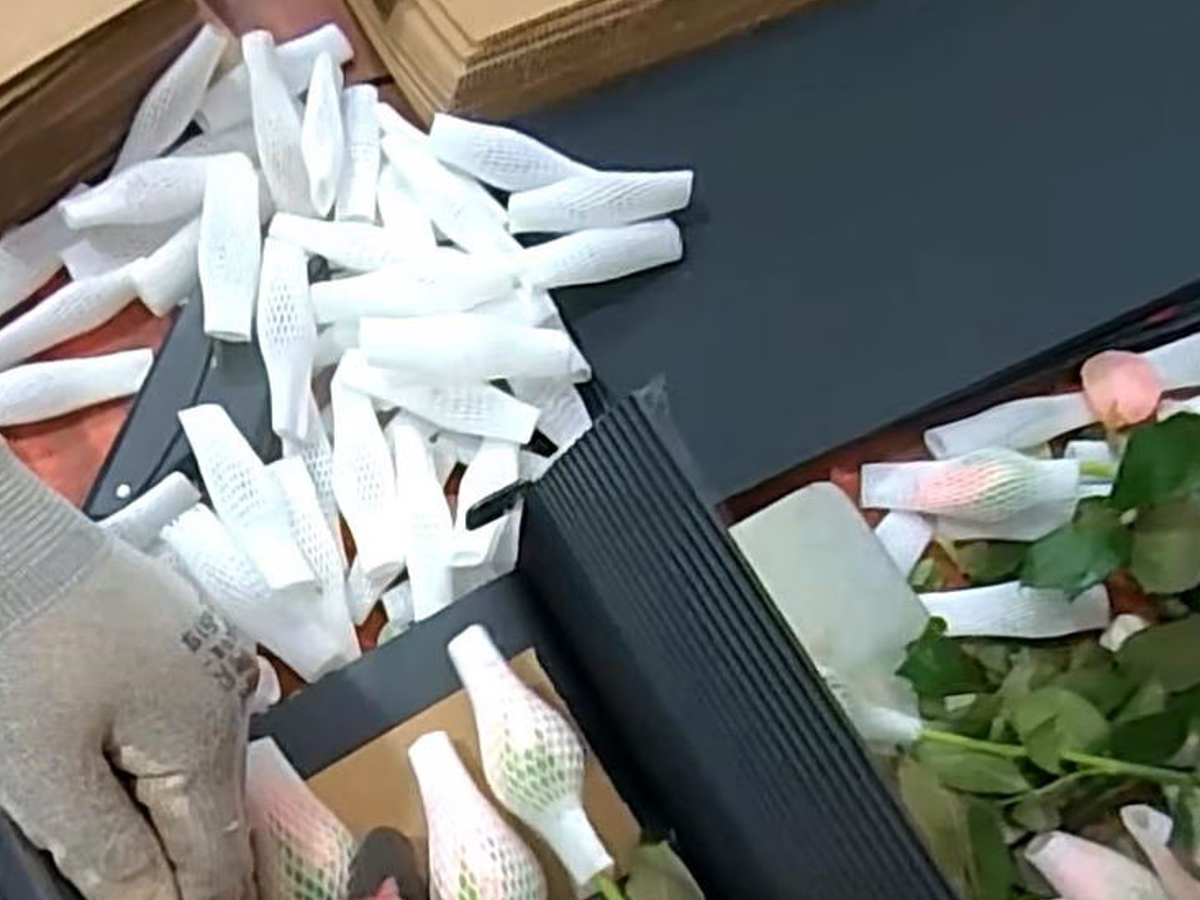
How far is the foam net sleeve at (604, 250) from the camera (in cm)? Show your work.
Edge pixels: (524, 268), (683, 242)
Actual size ≈ 7.4 cm
Apparent size = √((683 − 524)² + (268 − 242)²) = 161 px
Focal length ≈ 1050 px
Distance from the camera = focal length × actual size / apparent size = 1050 × 7.4 / 161 = 48.3 cm
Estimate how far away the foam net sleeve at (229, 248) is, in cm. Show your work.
Edge pixels: (230, 153), (230, 342)
Actual size ≈ 8.4 cm
Apparent size = 342 − 153 = 189 px
Distance from the camera = focal length × actual size / apparent size = 1050 × 8.4 / 189 = 46.7 cm
